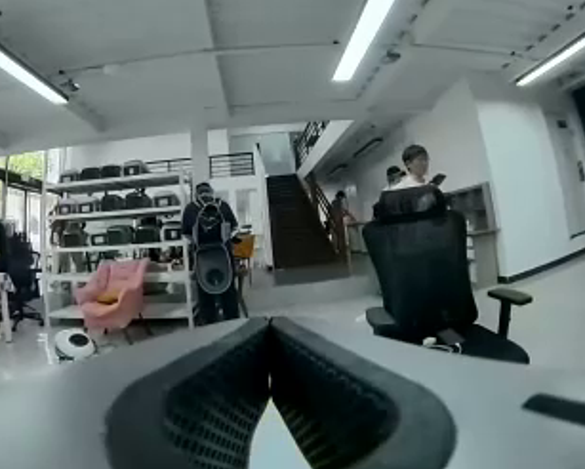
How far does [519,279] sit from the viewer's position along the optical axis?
330.6 cm

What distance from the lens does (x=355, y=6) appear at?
197.8 centimetres

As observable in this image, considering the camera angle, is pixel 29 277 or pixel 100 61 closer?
pixel 100 61

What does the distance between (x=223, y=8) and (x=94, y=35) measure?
3.914 feet

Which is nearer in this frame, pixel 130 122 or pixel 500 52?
pixel 500 52

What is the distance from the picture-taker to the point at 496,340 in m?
1.077

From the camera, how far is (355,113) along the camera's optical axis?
3.952 metres

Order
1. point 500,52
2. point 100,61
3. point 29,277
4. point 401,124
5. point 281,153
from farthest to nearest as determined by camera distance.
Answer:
point 281,153 → point 401,124 → point 29,277 → point 500,52 → point 100,61

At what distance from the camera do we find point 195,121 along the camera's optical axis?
142.61 inches

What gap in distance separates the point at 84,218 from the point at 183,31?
8.286 ft

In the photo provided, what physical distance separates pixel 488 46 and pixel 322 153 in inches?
118.11

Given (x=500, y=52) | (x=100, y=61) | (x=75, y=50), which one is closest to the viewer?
(x=75, y=50)

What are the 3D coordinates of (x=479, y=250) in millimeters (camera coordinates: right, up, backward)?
(2357, -271, -3409)

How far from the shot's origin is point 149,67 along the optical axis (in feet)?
7.931

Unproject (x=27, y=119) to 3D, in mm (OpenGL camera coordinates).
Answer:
(-3582, 1419, -2759)

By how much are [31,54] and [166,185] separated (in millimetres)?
2218

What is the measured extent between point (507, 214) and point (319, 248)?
324.9 cm

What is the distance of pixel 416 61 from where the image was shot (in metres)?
2.909

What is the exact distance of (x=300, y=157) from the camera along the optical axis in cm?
541.3

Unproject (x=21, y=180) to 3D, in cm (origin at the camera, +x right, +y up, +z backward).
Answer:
(-577.8, 92.3, -460.1)

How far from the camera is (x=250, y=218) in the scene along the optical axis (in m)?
5.565

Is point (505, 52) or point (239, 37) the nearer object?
point (239, 37)

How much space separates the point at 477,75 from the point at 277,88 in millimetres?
2763
